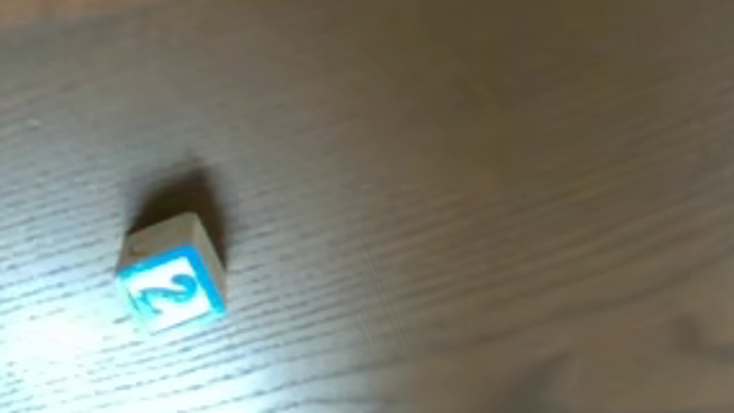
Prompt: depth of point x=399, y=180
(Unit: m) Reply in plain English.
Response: The z-distance from the camera to point x=399, y=180 is 0.314 m.

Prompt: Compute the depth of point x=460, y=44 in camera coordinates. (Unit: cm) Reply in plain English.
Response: Relative to the camera, point x=460, y=44 sits at a depth of 29.9 cm.

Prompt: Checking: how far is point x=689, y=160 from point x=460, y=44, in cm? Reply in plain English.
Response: Taking depth into account, point x=689, y=160 and point x=460, y=44 are 10.7 cm apart.

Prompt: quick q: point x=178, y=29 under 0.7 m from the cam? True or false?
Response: True.

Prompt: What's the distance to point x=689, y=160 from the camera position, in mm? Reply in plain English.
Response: Point x=689, y=160 is at a depth of 331 mm.

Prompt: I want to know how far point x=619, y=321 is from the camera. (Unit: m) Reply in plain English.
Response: Relative to the camera, point x=619, y=321 sits at a depth of 0.352 m.

